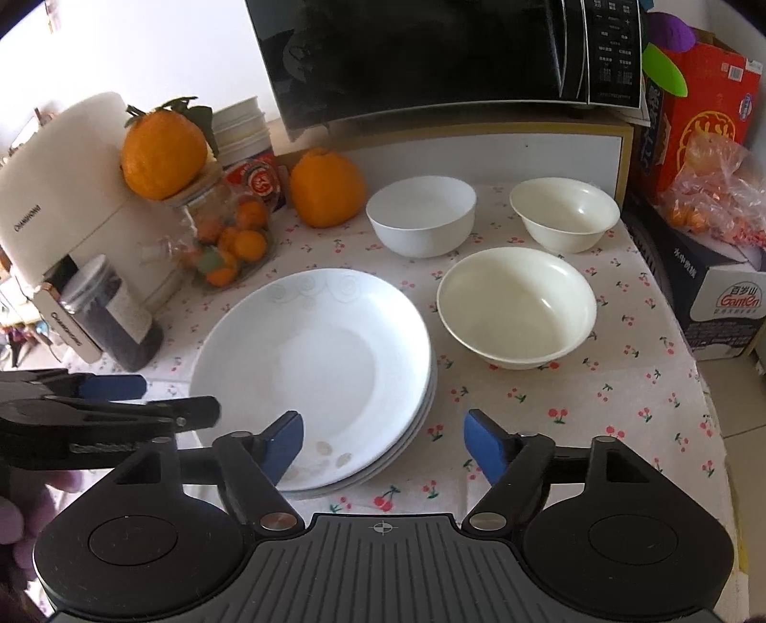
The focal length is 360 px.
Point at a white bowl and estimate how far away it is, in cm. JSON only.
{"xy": [424, 215], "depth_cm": 38.5}
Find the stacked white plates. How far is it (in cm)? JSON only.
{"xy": [311, 349], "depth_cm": 27.3}
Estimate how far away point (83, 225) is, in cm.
27.8
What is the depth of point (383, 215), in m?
0.363
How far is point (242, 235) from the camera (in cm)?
37.8
